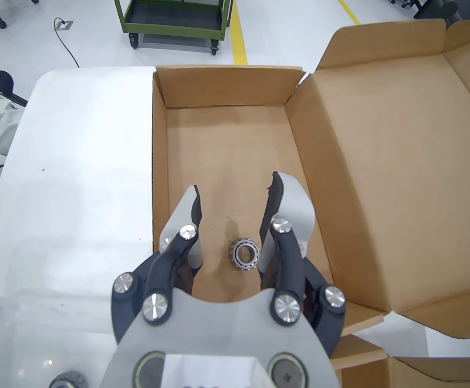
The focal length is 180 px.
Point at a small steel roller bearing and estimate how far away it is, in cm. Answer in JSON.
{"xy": [245, 255], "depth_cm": 21.1}
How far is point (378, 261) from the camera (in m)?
0.162
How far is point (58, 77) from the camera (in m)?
0.278
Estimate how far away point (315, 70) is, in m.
0.236
